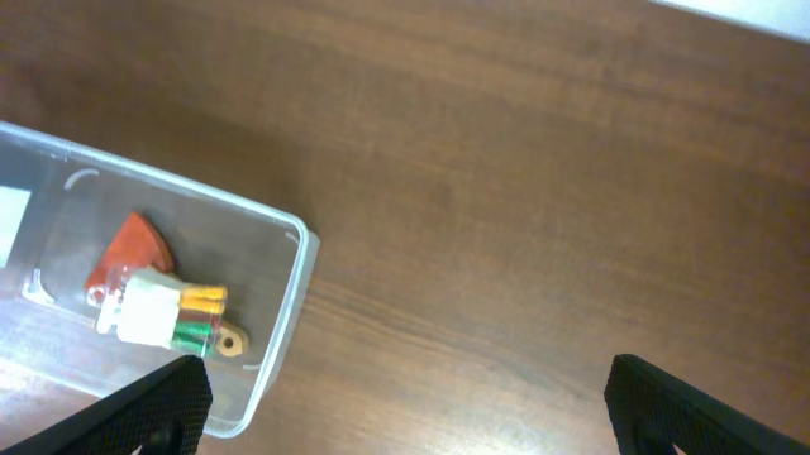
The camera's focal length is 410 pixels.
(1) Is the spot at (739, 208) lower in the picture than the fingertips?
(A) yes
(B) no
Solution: B
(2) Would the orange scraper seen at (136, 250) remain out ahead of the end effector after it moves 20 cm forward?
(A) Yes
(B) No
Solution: A
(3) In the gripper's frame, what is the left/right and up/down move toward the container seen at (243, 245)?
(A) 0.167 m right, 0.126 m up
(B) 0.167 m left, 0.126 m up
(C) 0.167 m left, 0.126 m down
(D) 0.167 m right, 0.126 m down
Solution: C
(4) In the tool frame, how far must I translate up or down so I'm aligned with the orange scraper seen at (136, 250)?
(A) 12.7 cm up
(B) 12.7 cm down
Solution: B
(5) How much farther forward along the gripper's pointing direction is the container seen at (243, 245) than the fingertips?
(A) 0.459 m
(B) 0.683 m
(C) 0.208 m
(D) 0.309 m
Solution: D
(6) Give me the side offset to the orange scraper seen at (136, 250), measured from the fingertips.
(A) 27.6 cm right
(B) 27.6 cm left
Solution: B
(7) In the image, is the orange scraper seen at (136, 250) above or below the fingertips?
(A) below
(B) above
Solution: B
